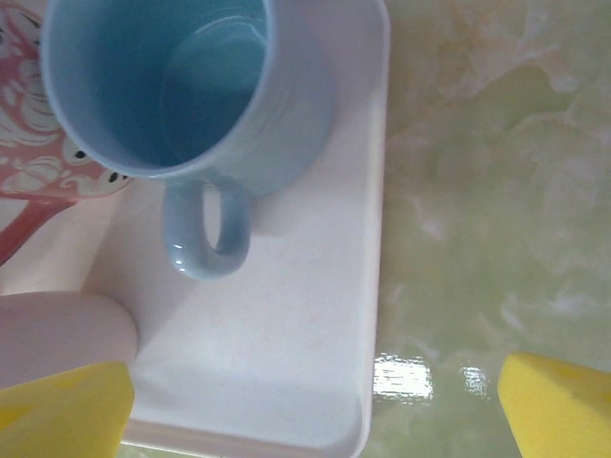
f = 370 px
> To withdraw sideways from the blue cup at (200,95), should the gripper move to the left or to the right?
right
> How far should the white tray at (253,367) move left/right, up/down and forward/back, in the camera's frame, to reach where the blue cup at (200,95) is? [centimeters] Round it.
left 3, up 16 and back 1
